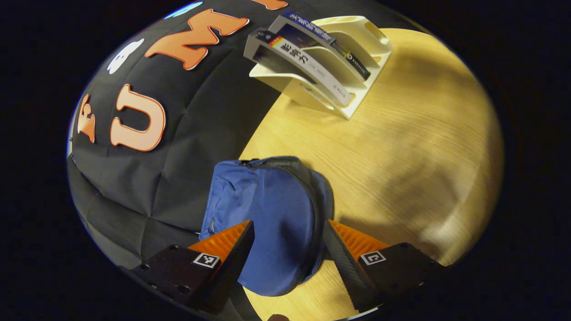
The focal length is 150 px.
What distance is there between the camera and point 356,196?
0.20 metres

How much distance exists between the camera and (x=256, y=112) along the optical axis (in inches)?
23.86

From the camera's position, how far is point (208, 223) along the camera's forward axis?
1.155 feet

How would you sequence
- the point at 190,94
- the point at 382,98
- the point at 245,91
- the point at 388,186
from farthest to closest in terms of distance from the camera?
the point at 245,91, the point at 190,94, the point at 382,98, the point at 388,186

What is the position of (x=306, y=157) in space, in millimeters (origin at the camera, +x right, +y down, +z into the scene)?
(47, -8, 329)

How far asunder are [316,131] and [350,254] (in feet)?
1.01

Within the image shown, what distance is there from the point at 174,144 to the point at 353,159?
25.92 inches

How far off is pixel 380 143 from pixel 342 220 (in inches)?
6.17

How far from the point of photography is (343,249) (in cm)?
8.2

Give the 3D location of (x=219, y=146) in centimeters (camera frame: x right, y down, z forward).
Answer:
(-29.7, -7.2, 60.9)

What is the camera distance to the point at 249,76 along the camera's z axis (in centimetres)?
49.5

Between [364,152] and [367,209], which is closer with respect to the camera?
[367,209]

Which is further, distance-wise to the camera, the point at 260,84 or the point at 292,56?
the point at 260,84

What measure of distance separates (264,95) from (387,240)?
672 millimetres

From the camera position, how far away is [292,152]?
1.244ft

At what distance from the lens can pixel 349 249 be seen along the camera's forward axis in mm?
79

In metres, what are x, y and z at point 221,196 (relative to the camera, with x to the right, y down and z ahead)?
(-0.186, 0.118, 0.382)

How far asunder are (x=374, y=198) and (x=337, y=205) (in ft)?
0.21

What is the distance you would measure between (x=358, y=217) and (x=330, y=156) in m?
0.14

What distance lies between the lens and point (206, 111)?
19.57 inches

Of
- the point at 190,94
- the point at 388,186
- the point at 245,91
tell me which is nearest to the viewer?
the point at 388,186

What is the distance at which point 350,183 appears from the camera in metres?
0.22

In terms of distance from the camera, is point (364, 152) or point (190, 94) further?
point (190, 94)
